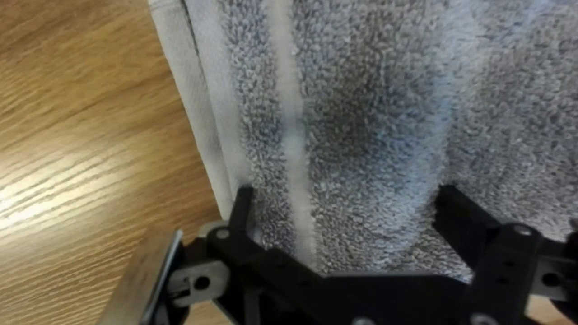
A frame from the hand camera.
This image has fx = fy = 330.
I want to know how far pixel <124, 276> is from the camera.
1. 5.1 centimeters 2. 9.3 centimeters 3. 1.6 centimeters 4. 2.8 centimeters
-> 2. 9.3 centimeters
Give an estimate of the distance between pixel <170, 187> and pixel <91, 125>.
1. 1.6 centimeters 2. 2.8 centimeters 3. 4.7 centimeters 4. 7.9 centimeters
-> 3. 4.7 centimeters
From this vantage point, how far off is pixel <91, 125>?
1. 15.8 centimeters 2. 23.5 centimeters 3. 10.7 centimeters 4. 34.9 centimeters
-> 1. 15.8 centimeters
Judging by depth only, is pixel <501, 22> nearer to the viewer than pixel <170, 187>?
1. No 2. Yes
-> 2. Yes
